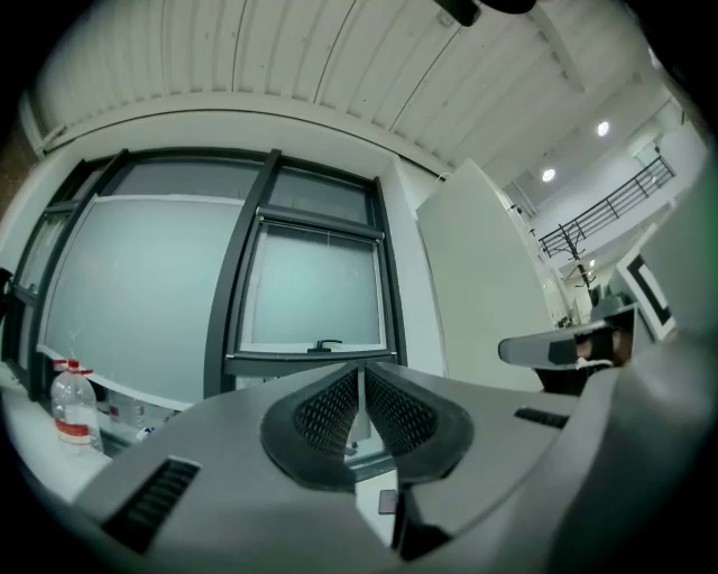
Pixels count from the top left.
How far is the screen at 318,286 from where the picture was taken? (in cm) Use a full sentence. The camera sees the screen at 318,286 at a depth of 95 cm.
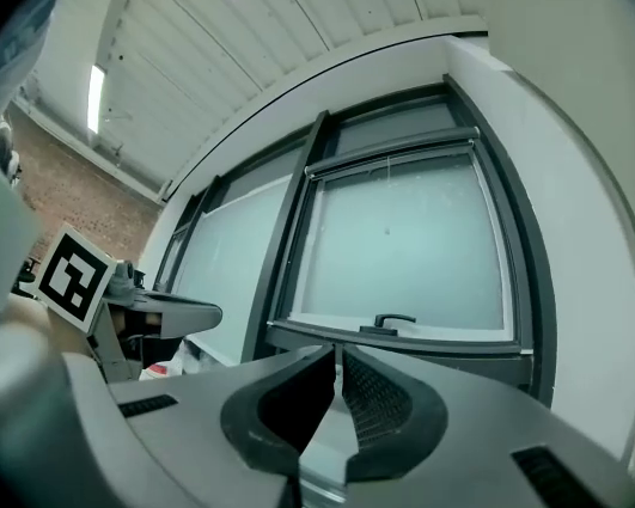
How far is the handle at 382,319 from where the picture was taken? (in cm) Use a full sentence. The camera sees the handle at 382,319 at a depth of 50 cm.
